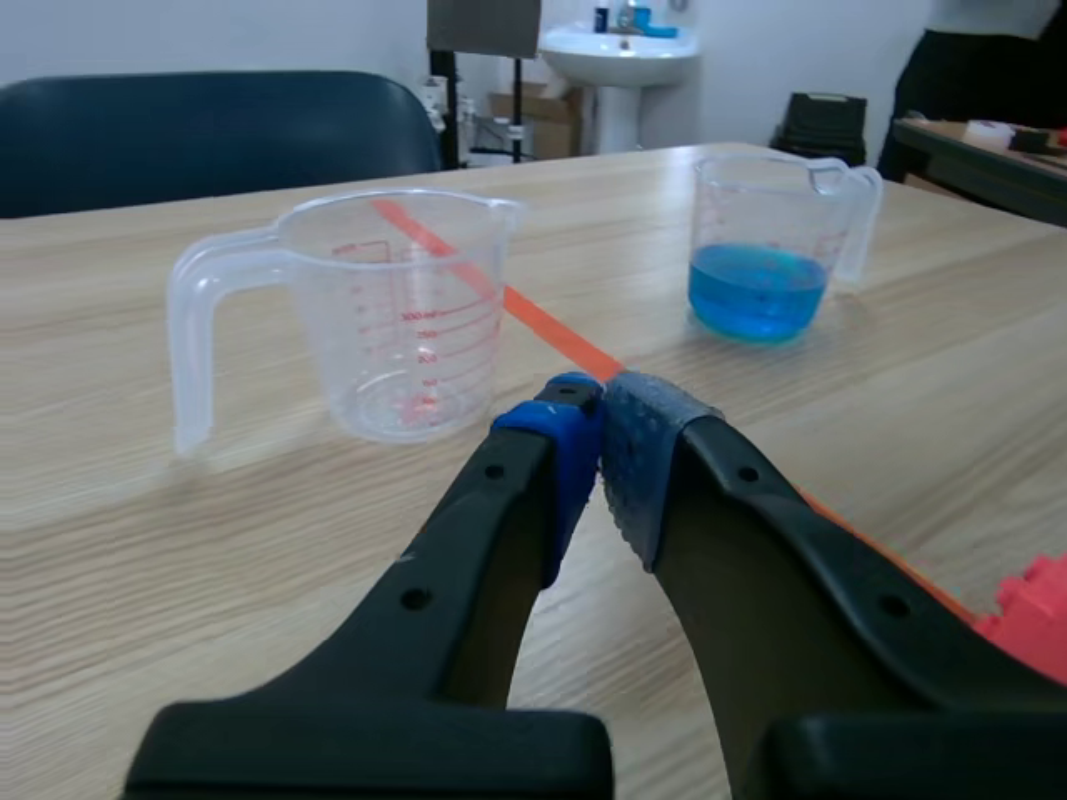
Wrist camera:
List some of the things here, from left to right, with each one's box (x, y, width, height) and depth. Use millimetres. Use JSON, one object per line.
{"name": "dark blue chair", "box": [0, 72, 440, 146], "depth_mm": 587}
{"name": "clear plastic measuring cup", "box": [168, 190, 354, 263], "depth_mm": 227}
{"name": "orange tape strip", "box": [372, 198, 605, 427], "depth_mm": 353}
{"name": "cardboard box", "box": [490, 83, 92, 77], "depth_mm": 2607}
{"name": "white pedestal sink", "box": [540, 23, 159, 130], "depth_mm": 2313}
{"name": "blue liquid", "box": [689, 245, 140, 97], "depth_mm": 361}
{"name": "clear plastic measuring cup", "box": [689, 153, 193, 189], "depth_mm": 340}

